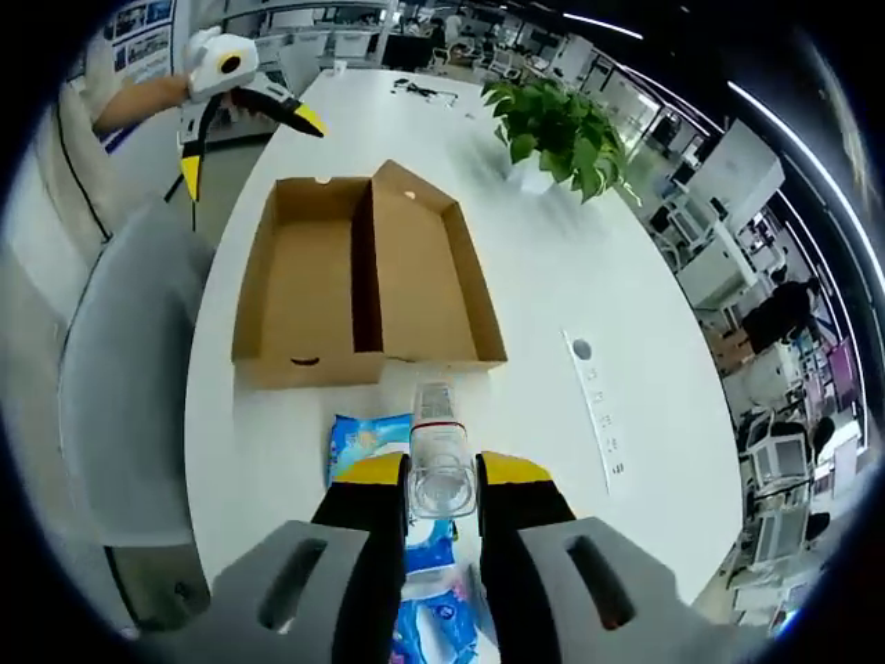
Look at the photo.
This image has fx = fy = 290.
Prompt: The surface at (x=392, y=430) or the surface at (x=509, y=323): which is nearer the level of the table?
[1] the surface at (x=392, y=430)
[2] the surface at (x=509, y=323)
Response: 2

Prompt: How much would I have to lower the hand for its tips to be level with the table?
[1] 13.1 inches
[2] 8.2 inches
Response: 2

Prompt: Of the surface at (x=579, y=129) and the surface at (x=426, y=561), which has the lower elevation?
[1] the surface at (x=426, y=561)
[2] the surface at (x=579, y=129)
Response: 1

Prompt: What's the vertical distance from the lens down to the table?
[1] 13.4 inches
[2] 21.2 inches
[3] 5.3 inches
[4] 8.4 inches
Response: 1

